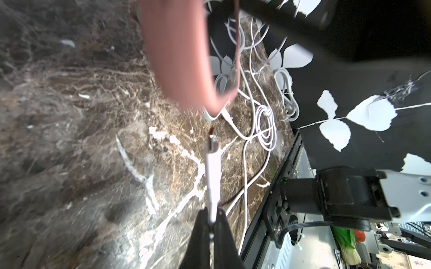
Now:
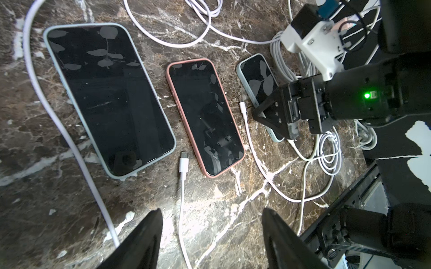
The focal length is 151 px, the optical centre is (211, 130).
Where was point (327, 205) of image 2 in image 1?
[269, 183]
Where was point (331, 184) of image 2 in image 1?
[269, 159]
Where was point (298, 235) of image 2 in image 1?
[245, 232]
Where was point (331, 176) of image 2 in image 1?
[268, 151]
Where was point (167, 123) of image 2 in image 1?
out of view
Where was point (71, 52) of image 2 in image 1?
out of view
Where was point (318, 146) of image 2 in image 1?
[256, 121]
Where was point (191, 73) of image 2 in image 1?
out of view
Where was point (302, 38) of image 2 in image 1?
moved
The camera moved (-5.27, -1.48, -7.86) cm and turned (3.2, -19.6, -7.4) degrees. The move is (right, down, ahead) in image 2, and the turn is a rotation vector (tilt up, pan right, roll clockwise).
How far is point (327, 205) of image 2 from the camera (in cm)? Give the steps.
Same point in image 1: (269, 183)
Lens distortion: small, but non-square pixels can throw off triangulation
Depth by eye: about 32.4 cm
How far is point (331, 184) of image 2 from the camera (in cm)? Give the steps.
Same point in image 1: (269, 159)
Lens distortion: small
Corrected for the turn = (269, 159) rotated by (-3.2, 19.6, 7.4) degrees = (336, 188)
Disparity in x = 336 - 331 = 5 px, too small to triangulate
Depth by eye: about 34.7 cm
